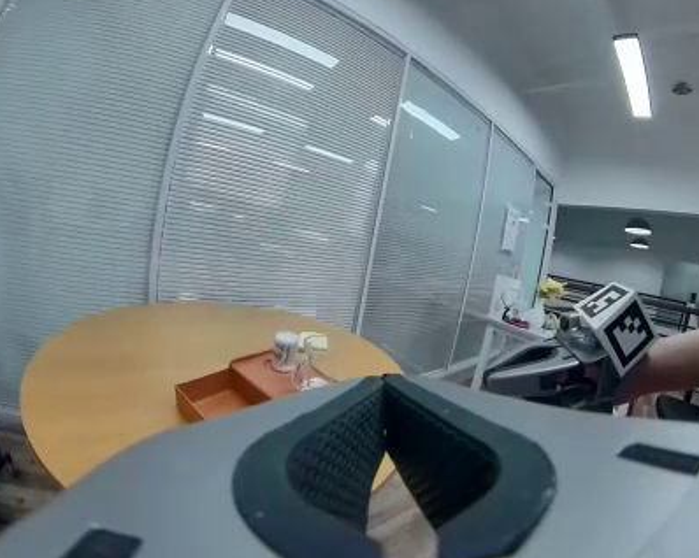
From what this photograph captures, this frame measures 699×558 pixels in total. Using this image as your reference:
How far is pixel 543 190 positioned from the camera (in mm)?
2755

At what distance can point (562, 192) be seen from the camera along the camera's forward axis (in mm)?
2890

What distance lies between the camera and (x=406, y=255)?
1.702m

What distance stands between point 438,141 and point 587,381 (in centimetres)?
181.2

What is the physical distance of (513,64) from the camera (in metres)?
1.866

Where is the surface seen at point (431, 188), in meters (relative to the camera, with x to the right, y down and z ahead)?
(0.558, -0.615, 1.681)

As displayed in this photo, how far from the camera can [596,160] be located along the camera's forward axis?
2495 mm

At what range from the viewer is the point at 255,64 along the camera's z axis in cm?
96.6

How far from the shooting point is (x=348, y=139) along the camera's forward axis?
1.301 m

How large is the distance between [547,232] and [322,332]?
354.4 centimetres

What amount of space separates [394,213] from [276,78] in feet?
3.274

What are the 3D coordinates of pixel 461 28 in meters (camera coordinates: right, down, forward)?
(0.896, -2.053, 1.485)

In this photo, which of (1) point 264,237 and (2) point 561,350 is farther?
(1) point 264,237

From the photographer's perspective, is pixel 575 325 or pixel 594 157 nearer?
pixel 575 325

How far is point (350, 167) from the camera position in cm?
135.1

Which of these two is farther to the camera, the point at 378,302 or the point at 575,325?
the point at 378,302

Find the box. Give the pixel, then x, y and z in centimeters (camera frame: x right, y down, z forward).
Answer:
(234,390), at (-25.1, 24.7, 55.4)

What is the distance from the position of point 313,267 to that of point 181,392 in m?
0.999
